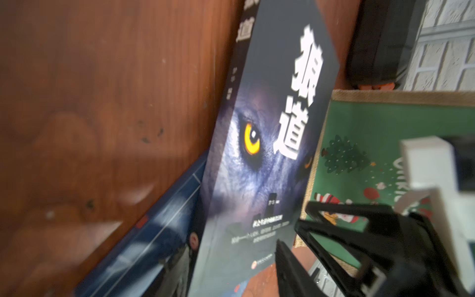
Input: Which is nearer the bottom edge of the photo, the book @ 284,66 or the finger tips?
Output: The finger tips.
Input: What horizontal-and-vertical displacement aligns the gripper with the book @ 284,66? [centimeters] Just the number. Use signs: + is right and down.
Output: [3.5, -8.5]
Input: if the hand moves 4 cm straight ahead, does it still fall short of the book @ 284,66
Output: Yes.
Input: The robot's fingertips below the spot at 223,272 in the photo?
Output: No.
